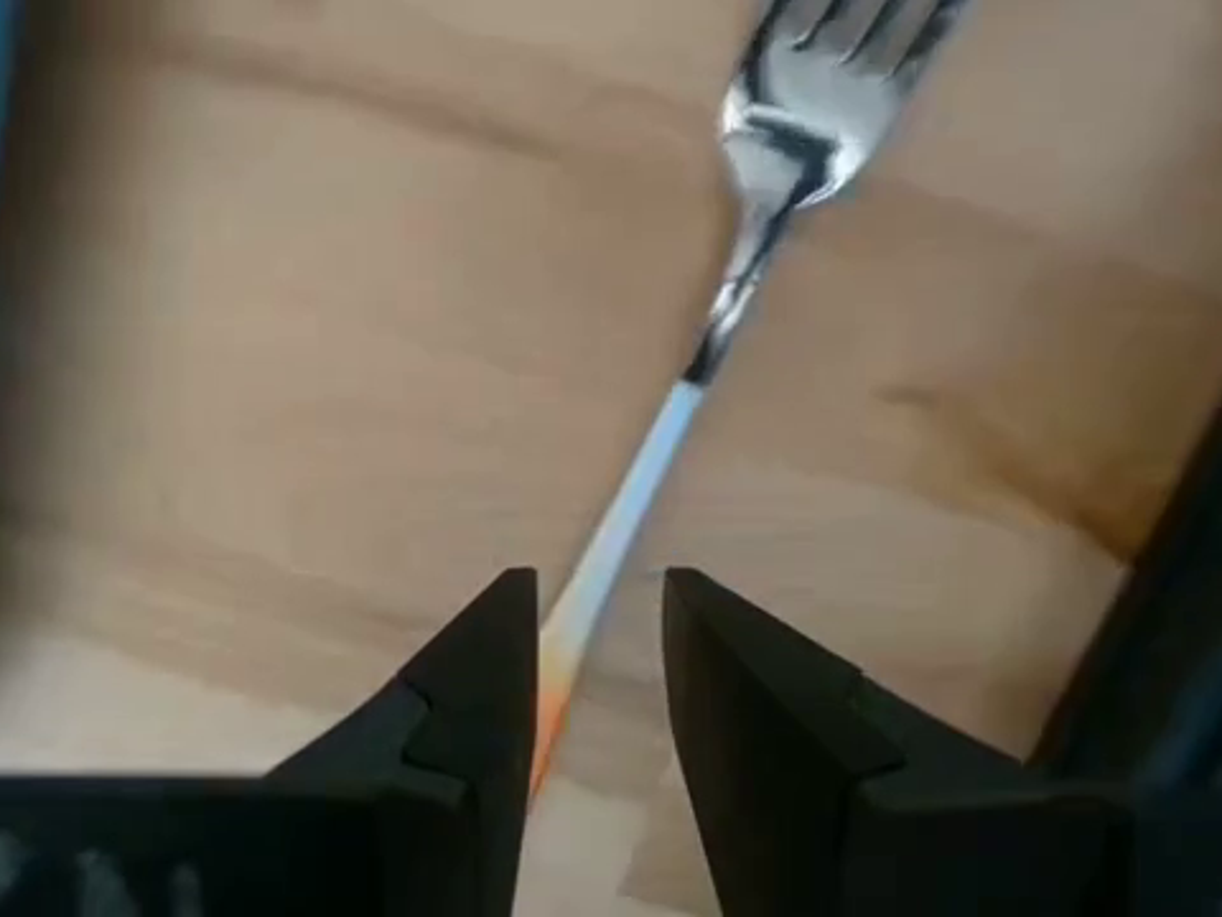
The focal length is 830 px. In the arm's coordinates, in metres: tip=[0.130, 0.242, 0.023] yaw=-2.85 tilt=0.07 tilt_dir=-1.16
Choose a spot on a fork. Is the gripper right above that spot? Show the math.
Fork: pixel (838, 52)
Spot straight below the gripper: (588, 507)
Gap right in the picture ≈ 0.037 m
Gap up in the picture ≈ 0.074 m
Picture right, in the arm's axes = (cos(yaw), sin(yaw)) = (cos(-2.85), sin(-2.85)) = (-0.958, -0.287)
Picture up, in the arm's axes = (-sin(yaw), cos(yaw)) = (0.287, -0.958)
Move = gap right * picture right + gap up * picture up = 0.037 * (-0.958, -0.287) + 0.074 * (0.287, -0.958) = (-0.014, -0.082) m
Target = tip + move = (0.130, 0.242) + (-0.014, -0.082) = (0.116, 0.160) m
Length of the move = sqrt((-0.014)^2 + (-0.082)^2) = 0.083 m
Lined up (within 0.02 m)? 0.083 >= 0.02, so no
